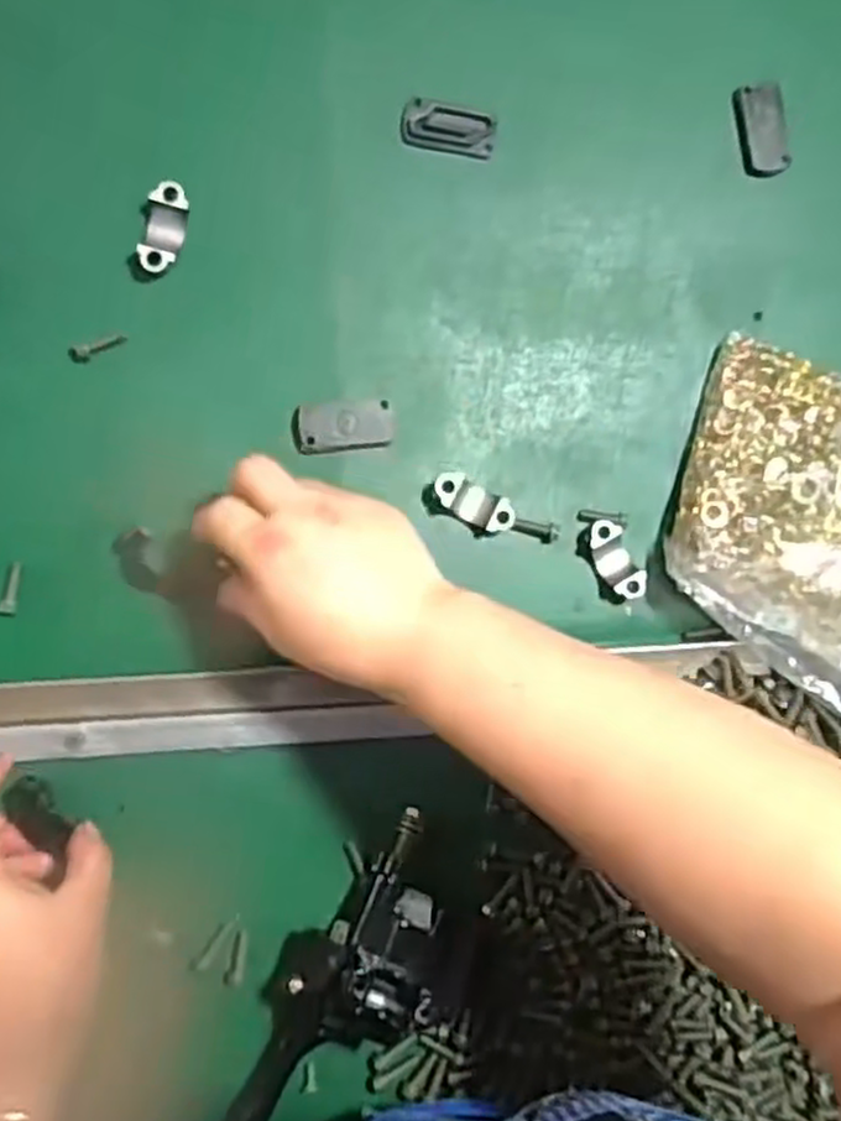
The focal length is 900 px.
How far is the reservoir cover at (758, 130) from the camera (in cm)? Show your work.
Opposite edges: (754, 84), (769, 178)
Actual span ~ 5.1 cm
Apparent span = sqrt((769 - 754)**2 + (178 - 84)**2) = 95 px
Depth = focal length * actual span / apparent span = 900 * 5.1 / 95 = 48.3 cm
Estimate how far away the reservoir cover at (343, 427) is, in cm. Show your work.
Opposite edges: (291, 432), (395, 420)
Actual span ~ 5.3 cm
Apparent span = sqrt((395 - 291)**2 + (432 - 420)**2) = 105 px
Depth = focal length * actual span / apparent span = 900 * 5.3 / 105 = 45.4 cm
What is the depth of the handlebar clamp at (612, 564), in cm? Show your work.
Opposite edges: (585, 513), (627, 603)
Actual span ~ 5.2 cm
Apparent span = sqrt((627 - 585)**2 + (603 - 513)**2) = 99 px
Depth = focal length * actual span / apparent span = 900 * 5.2 / 99 = 47.3 cm
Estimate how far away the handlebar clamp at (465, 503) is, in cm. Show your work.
Opposite edges: (430, 483), (512, 529)
Actual span ~ 4.8 cm
Apparent span = sqrt((512 - 430)**2 + (529 - 483)**2) = 94 px
Depth = focal length * actual span / apparent span = 900 * 4.8 / 94 = 46.0 cm
